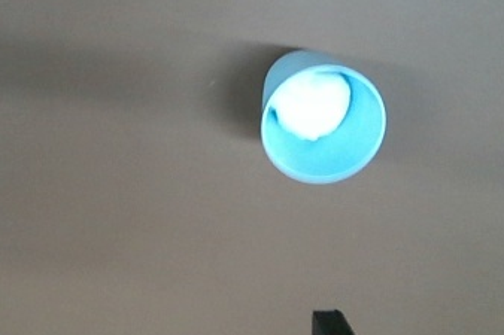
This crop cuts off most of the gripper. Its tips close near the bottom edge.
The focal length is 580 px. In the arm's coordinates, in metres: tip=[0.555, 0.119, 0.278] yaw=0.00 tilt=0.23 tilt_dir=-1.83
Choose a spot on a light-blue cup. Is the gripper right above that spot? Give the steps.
Light-blue cup: pixel (322, 160)
Where the gripper would land: (185, 63)
Error right in the image ~ 0.094 m
Error up in the image ~ -0.053 m
Image right, in the arm's axes = (cos(yaw), sin(yaw)) = (cos(0.00), sin(0.00)) = (1.000, 0.000)
Image up, in the arm's axes = (-sin(yaw), cos(yaw)) = (0.000, 1.000)
Move = error right * image right + error up * image up = 0.094 * (1.000, 0.000) + (-0.053) * (0.000, 1.000) = (0.094, -0.053) m
Target = tip + move = (0.555, 0.119) + (0.094, -0.053) = (0.649, 0.066) m
Distance to move = sqrt(0.094**2 + (-0.053)**2) = 0.108 m
Lined up (within 0.02 m)? 0.108 >= 0.02, so no
